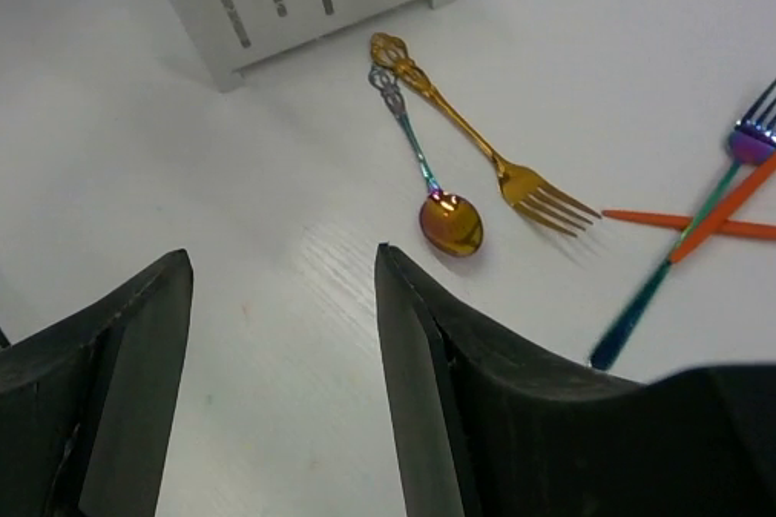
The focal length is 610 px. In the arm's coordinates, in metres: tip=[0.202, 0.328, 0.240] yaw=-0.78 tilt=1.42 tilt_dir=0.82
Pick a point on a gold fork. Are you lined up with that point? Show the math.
Gold fork: at (534, 198)
Going straight down, the gripper lands at: (383, 417)
Error right in the image ≈ 0.100 m
Error up in the image ≈ 0.118 m
Image right, in the arm's axes = (cos(yaw), sin(yaw)) = (cos(-0.78), sin(-0.78)) = (0.711, -0.703)
Image up, in the arm's axes = (-sin(yaw), cos(yaw)) = (0.703, 0.711)
Move = error right × image right + error up × image up = 0.100 × (0.711, -0.703) + 0.118 × (0.703, 0.711) = (0.154, 0.014) m
New position = tip + move = (0.202, 0.328) + (0.154, 0.014) = (0.356, 0.342) m
Length of the move = √(0.154² + 0.014²) = 0.155 m
Lined up (within 0.02 m)? 0.155 ≥ 0.02, so no
